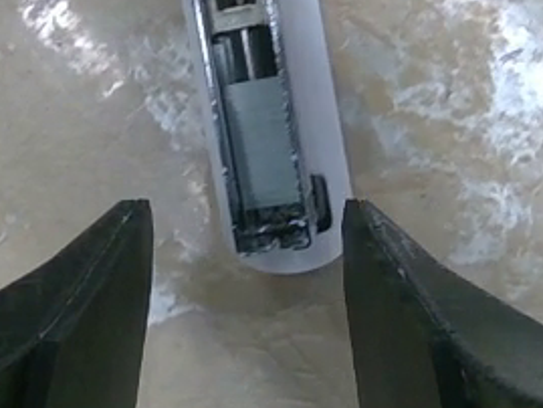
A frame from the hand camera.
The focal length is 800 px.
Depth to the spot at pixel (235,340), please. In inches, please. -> 7.5 inches
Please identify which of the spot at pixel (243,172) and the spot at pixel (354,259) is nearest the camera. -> the spot at pixel (354,259)
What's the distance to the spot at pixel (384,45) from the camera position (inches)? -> 6.9 inches
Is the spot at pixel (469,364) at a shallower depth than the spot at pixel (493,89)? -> yes
